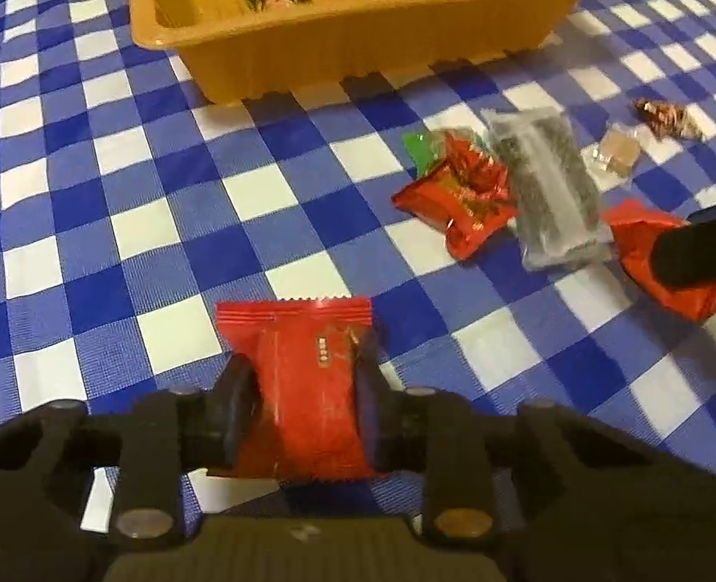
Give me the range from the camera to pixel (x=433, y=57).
Estimated at 295 mm.

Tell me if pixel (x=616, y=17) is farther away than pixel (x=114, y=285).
Yes.

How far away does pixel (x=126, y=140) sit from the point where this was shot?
Roughly 254 mm from the viewpoint.

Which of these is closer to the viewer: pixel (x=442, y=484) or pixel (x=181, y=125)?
Pixel (x=442, y=484) is nearer the lens.

